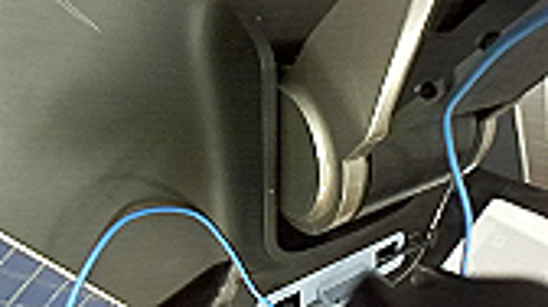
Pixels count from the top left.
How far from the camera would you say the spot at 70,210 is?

19.0 centimetres

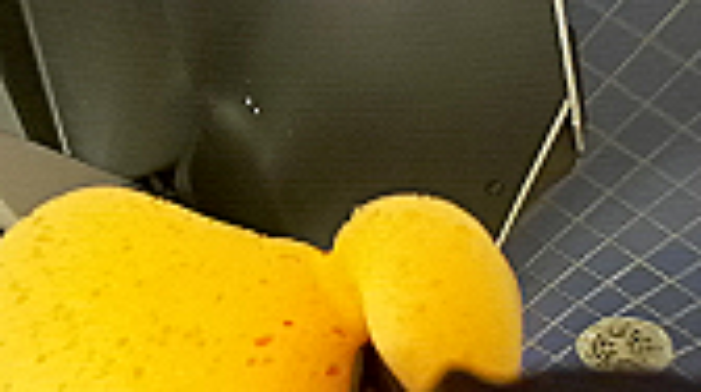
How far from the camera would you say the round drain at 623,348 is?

60.1 centimetres

